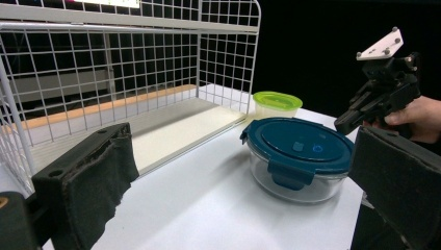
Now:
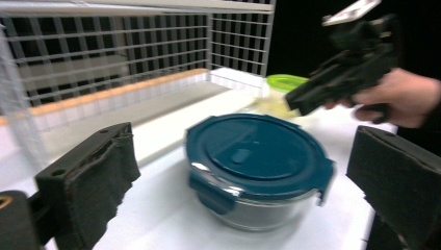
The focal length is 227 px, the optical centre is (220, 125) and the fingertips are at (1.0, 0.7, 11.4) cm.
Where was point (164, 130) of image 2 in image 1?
[154, 145]
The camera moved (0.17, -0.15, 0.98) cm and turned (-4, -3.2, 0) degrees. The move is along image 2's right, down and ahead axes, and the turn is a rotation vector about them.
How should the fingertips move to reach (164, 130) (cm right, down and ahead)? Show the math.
Match in image 1: (154, 145)
Lens distortion: small
Corrected for the turn = (154, 145) rotated by (4, 3.2, 0) degrees = (168, 129)
Parallax in x = 168 - 164 = 4 px, too small to triangulate
Estimated depth ≈ 36.0 cm
Right of the camera = (x - centre x) * depth / focal length = (164 - 220) * 36.0 / 227 = -8.9 cm
Down from the camera = (y - centre y) * depth / focal length = (130 - 125) * 36.0 / 227 = 0.8 cm
Offset = (right, down, depth) - fingertips = (-8.9, 0.8, 36.0) - (1.0, 0.7, 11.4) = (-9.9, 0.1, 24.6) cm
Would closing now pinch that exact spot? no
